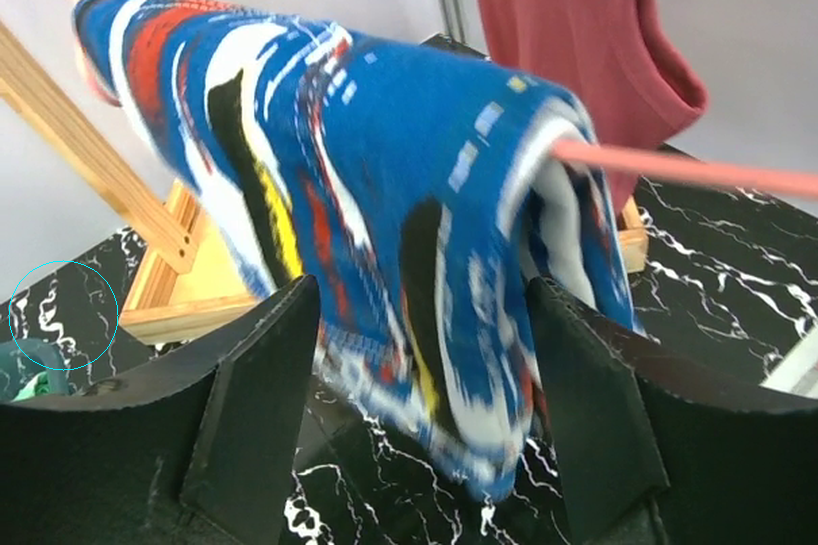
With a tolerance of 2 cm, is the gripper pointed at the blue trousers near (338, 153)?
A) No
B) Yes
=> A) No
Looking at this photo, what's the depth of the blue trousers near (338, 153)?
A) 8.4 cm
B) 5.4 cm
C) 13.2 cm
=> C) 13.2 cm
